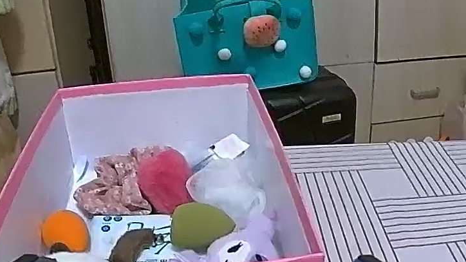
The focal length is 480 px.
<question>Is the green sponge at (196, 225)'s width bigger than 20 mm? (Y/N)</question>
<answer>Y</answer>
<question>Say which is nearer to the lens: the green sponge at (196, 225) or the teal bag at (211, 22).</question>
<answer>the green sponge</answer>
